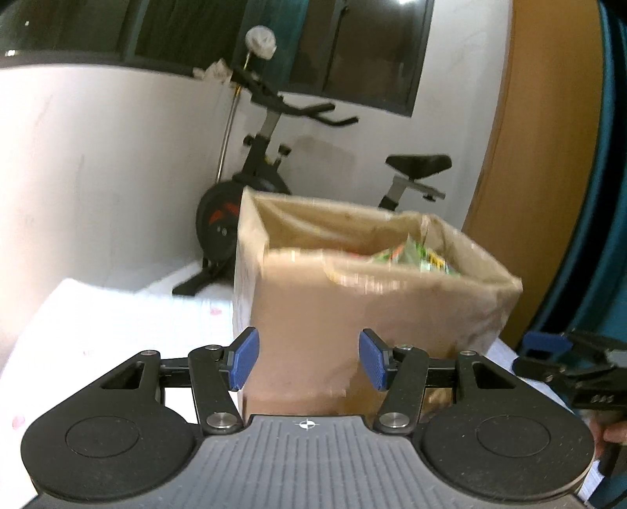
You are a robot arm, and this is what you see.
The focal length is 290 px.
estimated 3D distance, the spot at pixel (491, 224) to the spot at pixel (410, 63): 96.7 cm
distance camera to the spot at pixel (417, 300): 22.4 cm
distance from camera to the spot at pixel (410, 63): 108.8 cm
